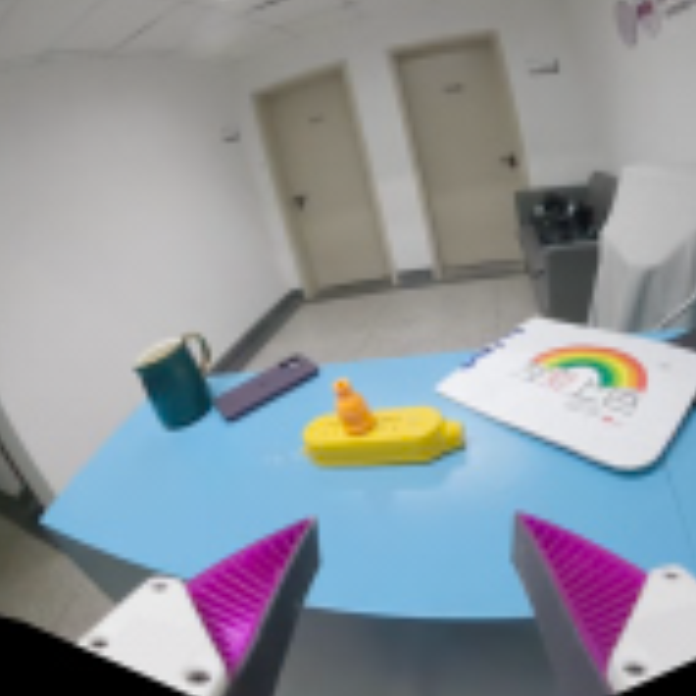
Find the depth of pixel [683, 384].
350 mm

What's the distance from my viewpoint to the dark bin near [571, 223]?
2308 mm

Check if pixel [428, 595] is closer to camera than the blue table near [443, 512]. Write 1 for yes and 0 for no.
1

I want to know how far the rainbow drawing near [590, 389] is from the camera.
410 mm

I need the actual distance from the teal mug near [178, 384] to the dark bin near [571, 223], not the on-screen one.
2488 mm

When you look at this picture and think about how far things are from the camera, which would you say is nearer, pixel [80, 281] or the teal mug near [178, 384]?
the teal mug near [178, 384]

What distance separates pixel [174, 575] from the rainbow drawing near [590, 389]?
477 mm

